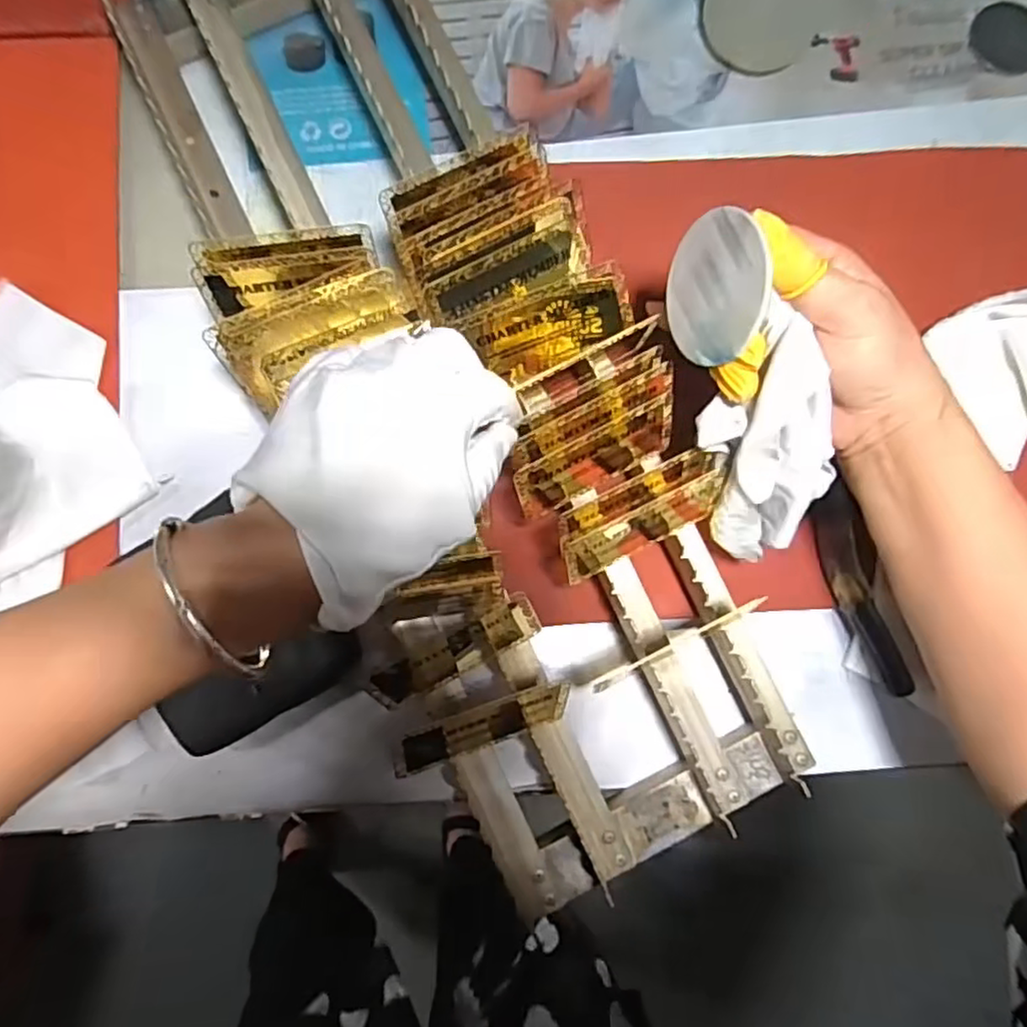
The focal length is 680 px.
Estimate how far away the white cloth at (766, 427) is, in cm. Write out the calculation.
Endpoints: (771, 293), (783, 549)
Real size ≈ 11.8 cm
Size in pixels = √((783 - 771)² + (549 - 293)²) = 256 px
Depth = focal length × real size / size in pixels = 680 × 11.8 / 256 = 31.3 cm
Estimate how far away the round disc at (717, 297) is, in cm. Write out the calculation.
Endpoints: (717, 207), (717, 367)
Real size ≈ 6.7 cm
Size in pixels = 367 - 207 = 160 px
Depth = focal length × real size / size in pixels = 680 × 6.7 / 160 = 28.5 cm
